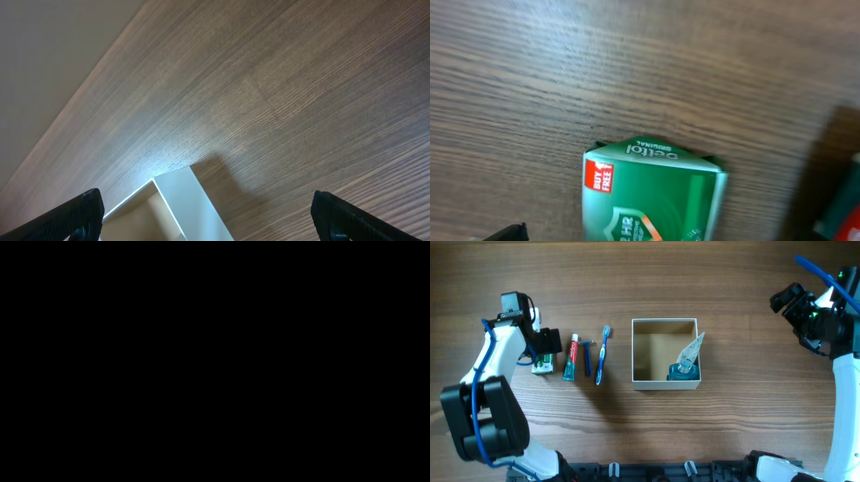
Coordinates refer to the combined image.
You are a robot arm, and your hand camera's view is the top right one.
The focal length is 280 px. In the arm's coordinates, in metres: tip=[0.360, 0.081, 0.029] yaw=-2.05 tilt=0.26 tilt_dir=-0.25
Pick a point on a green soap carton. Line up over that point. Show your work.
Green soap carton: at (645, 225)
Where the gripper would land: (659, 219)
Error right in the picture ≈ -0.005 m
Error up in the picture ≈ -0.003 m
Picture right, in the arm's axes = (cos(yaw), sin(yaw)) = (cos(-2.05), sin(-2.05)) = (-0.461, -0.887)
Picture up, in the arm's axes = (-sin(yaw), cos(yaw)) = (0.887, -0.461)
Move = error right · picture right + error up · picture up = -0.005 · (-0.461, -0.887) + (-0.003) · (0.887, -0.461) = (0.000, 0.006) m
Target = tip + move = (0.360, 0.081) + (0.000, 0.006) = (0.360, 0.087) m
Distance to move = √(0.000² + 0.006²) = 0.006 m
Lined up before the move (within 0.02 m)? 0.006 < 0.02, so yes
